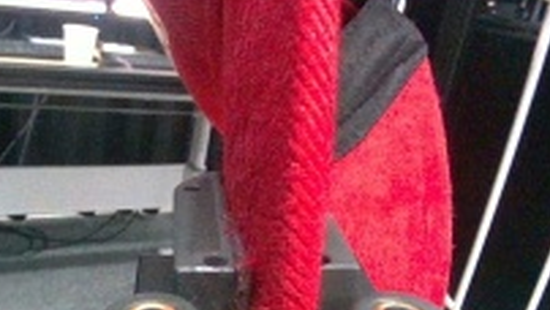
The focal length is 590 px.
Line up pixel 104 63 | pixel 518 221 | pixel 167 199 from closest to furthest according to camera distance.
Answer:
pixel 104 63, pixel 518 221, pixel 167 199

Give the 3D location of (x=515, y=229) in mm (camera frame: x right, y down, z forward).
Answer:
(584, 189, 1546)

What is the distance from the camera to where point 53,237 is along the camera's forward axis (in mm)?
2063

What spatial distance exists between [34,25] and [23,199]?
509mm

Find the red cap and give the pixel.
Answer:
[281, 150]

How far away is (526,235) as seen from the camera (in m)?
1.518

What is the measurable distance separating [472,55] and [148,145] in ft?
3.661

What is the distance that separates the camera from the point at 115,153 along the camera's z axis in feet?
6.841

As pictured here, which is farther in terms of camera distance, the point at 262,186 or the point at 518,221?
the point at 518,221

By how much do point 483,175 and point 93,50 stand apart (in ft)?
3.361

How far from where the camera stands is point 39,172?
1.660 meters

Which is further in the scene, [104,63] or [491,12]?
[491,12]

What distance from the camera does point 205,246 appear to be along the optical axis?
8.9cm

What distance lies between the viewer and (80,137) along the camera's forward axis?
77.79 inches

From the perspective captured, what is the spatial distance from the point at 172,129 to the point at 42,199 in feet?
2.075

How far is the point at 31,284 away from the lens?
175.8 centimetres

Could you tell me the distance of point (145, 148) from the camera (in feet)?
7.052

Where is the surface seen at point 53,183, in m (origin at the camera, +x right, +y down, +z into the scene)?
(-0.664, 0.083, 1.696)
